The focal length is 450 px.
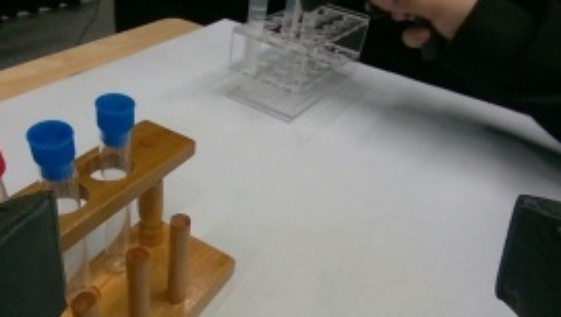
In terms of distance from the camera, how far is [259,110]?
46.0cm

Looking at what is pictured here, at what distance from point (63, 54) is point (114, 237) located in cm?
40.8

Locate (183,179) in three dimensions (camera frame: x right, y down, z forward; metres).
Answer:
(-0.077, 0.016, 0.346)

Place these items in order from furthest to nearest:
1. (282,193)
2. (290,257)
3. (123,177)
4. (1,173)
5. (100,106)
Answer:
(282,193) > (290,257) > (123,177) > (100,106) > (1,173)

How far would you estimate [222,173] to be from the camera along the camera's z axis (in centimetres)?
36.2

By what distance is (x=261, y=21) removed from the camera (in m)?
0.44

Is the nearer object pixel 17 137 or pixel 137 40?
pixel 17 137

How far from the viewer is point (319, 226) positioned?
32.7 centimetres

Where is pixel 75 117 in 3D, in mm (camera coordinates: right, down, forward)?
(-186, -38, 394)

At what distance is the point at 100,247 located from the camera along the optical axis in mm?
224

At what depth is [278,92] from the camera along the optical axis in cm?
49.4

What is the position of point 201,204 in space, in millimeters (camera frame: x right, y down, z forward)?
(-58, 34, 325)

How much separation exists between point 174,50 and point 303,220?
324 mm

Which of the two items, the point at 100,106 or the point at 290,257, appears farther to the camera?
the point at 290,257

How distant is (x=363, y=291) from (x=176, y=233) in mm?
136

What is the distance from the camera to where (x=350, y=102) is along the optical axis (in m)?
0.51

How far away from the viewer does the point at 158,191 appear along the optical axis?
240mm

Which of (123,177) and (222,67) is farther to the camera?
(222,67)

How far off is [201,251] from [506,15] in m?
0.33

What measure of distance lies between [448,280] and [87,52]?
1.603 feet

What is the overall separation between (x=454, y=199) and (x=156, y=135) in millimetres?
262

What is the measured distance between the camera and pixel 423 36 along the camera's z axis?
17.64 inches

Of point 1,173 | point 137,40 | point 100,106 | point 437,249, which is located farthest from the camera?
point 137,40
